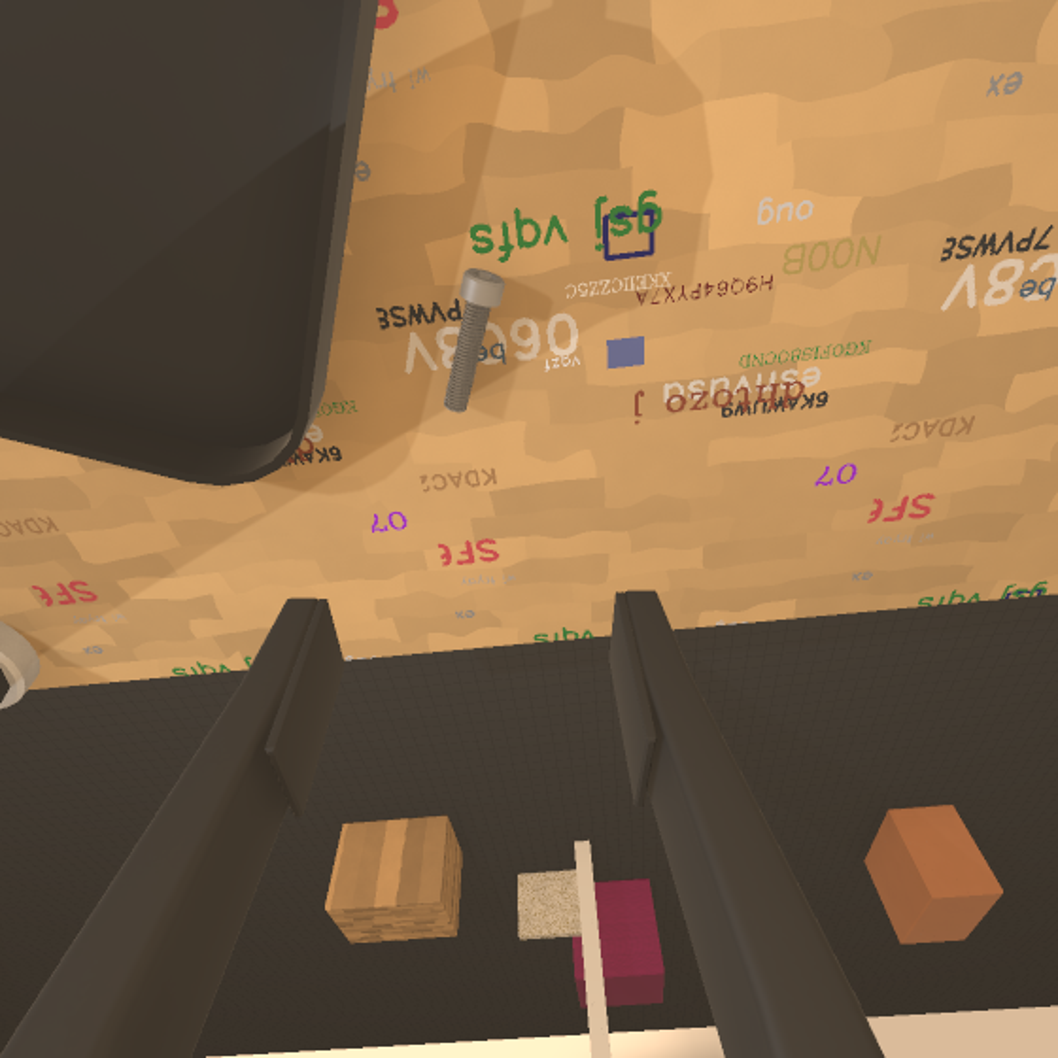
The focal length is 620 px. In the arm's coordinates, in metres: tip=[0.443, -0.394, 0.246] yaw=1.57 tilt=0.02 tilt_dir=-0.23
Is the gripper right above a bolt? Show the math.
Bolt: at (471, 333)
Spot straight below the gripper: (494, 325)
Offset right in the picture ≈ -0.011 m
Offset up in the picture ≈ 0.001 m
Picture right, in the arm's axes = (cos(yaw), sin(yaw)) = (cos(1.57), sin(1.57)) = (0.001, 1.000)
Picture up, in the arm's axes = (-sin(yaw), cos(yaw)) = (-1.000, 0.001)
Move = offset right · picture right + offset up · picture up = -0.011 · (0.001, 1.000) + 0.001 · (-1.000, 0.001) = (-0.001, -0.011) m
New position = tip + move = (0.443, -0.394) + (-0.001, -0.011) = (0.442, -0.405) m
Distance to move = √((-0.001)² + (-0.011)²) = 0.011 m
Lined up (within 0.02 m)? 0.011 < 0.02, so yes
